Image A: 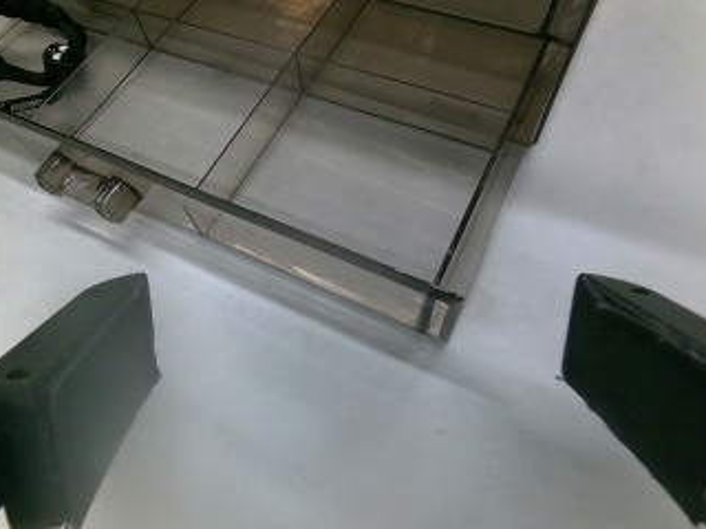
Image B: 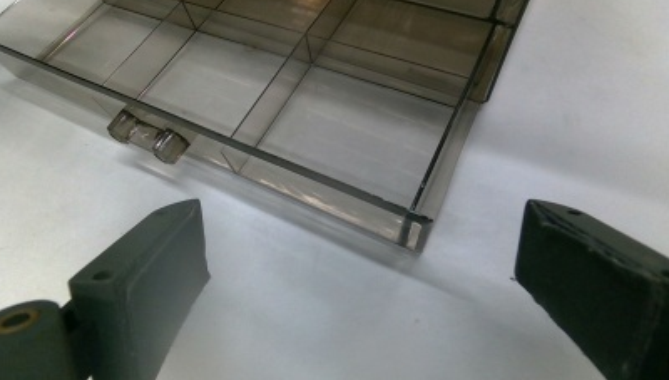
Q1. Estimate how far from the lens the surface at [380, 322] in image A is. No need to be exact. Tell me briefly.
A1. Somewhere near 13 cm.

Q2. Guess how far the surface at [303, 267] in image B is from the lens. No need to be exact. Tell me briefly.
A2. About 13 cm.

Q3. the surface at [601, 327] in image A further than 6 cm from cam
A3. yes

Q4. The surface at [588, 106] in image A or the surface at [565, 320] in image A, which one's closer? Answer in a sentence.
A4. Pretty sure it's the surface at [565, 320] in image A.

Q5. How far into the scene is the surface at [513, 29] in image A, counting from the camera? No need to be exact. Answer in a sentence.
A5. The depth is 13 cm.

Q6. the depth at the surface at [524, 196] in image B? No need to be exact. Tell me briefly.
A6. Somewhere near 13 cm.

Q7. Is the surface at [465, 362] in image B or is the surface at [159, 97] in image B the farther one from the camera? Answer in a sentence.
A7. That would be the surface at [159, 97] in image B.

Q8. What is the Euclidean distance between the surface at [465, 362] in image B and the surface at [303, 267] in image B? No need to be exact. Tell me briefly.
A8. ~6 cm

